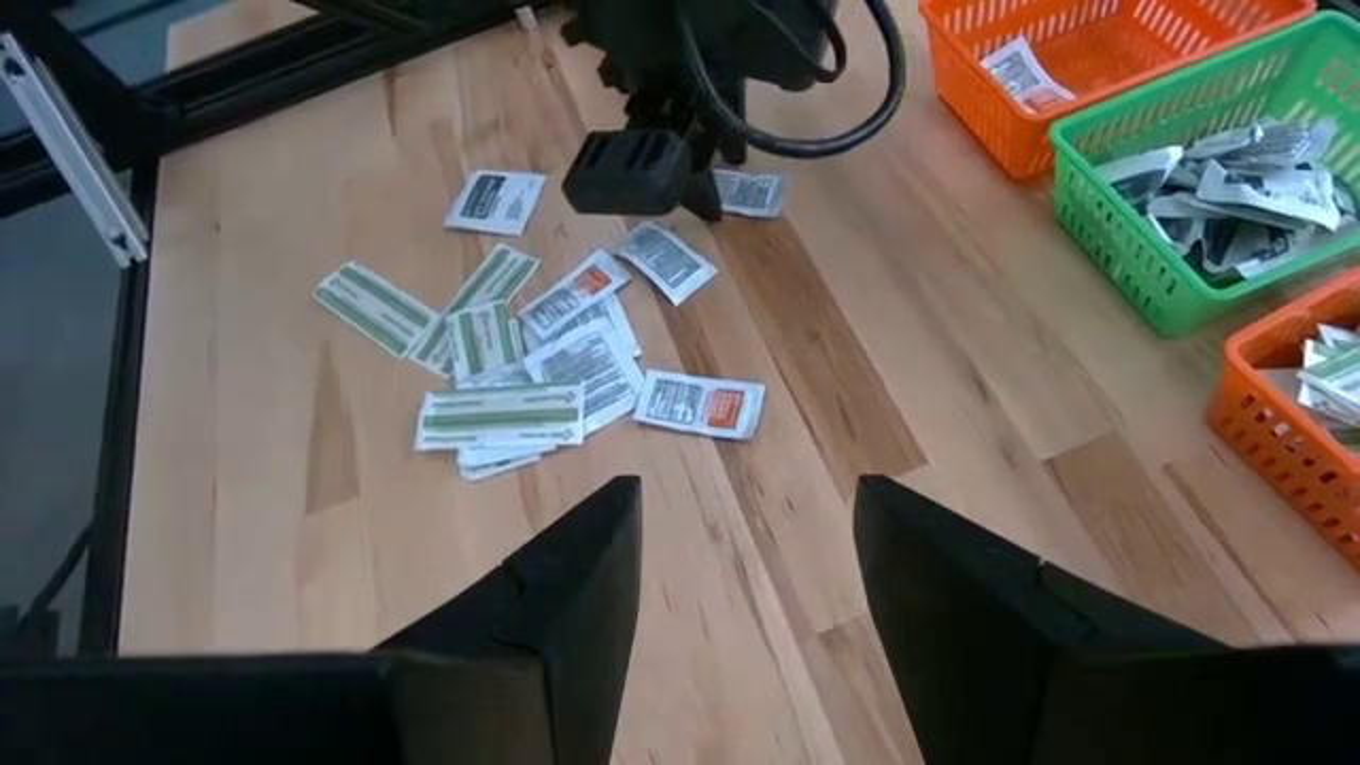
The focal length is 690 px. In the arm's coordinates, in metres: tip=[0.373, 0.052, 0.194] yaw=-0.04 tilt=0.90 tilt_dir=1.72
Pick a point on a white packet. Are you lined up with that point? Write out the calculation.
White packet: at (691, 404)
Going straight down, the gripper lands at: (830, 669)
Offset right in the picture: about -0.057 m
Offset up in the picture: about 0.126 m
Picture right, in the arm's axes = (cos(yaw), sin(yaw)) = (cos(-0.04), sin(-0.04)) = (0.999, -0.040)
Picture up, in the arm's axes = (-sin(yaw), cos(yaw)) = (0.040, 0.999)
Move = offset right * picture right + offset up * picture up = -0.057 * (0.999, -0.040) + 0.126 * (0.040, 0.999) = (-0.052, 0.128) m
Target = tip + move = (0.373, 0.052) + (-0.052, 0.128) = (0.321, 0.180) m
Distance to move = sqrt((-0.052)^2 + 0.128^2) = 0.138 m
Lined up (within 0.02 m)? 0.138 >= 0.02, so no
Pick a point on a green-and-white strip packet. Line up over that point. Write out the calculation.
Green-and-white strip packet: at (355, 294)
Going straight down, the gripper lands at: (830, 669)
Offset right in the picture: about -0.268 m
Offset up in the picture: about 0.219 m
Picture right, in the arm's axes = (cos(yaw), sin(yaw)) = (cos(-0.04), sin(-0.04)) = (0.999, -0.040)
Picture up, in the arm's axes = (-sin(yaw), cos(yaw)) = (0.040, 0.999)
Move = offset right * picture right + offset up * picture up = -0.268 * (0.999, -0.040) + 0.219 * (0.040, 0.999) = (-0.259, 0.230) m
Target = tip + move = (0.373, 0.052) + (-0.259, 0.230) = (0.114, 0.282) m
Distance to move = sqrt((-0.259)^2 + 0.230^2) = 0.346 m
Lined up to begin with (within 0.02 m)? 0.346 >= 0.02, so no
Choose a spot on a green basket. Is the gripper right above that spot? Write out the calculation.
Green basket: at (1286, 77)
Going straight down, the gripper lands at: (830, 669)
Offset right in the picture: about 0.253 m
Offset up in the picture: about 0.268 m
Picture right, in the arm's axes = (cos(yaw), sin(yaw)) = (cos(-0.04), sin(-0.04)) = (0.999, -0.040)
Picture up, in the arm's axes = (-sin(yaw), cos(yaw)) = (0.040, 0.999)
Move = offset right * picture right + offset up * picture up = 0.253 * (0.999, -0.040) + 0.268 * (0.040, 0.999) = (0.263, 0.258) m
Target = tip + move = (0.373, 0.052) + (0.263, 0.258) = (0.636, 0.310) m
Distance to move = sqrt(0.263^2 + 0.258^2) = 0.368 m
Lined up (within 0.02 m)? 0.368 >= 0.02, so no
